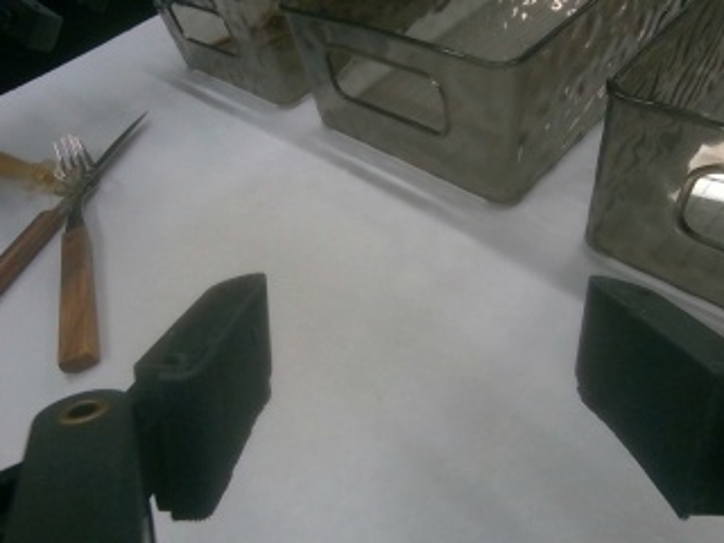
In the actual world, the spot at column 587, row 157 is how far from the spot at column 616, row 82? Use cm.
10 cm
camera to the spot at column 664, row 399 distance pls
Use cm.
7 cm
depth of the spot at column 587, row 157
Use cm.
25 cm
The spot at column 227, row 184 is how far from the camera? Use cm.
30 cm
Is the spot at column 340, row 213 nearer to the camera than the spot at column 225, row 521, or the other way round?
The spot at column 225, row 521
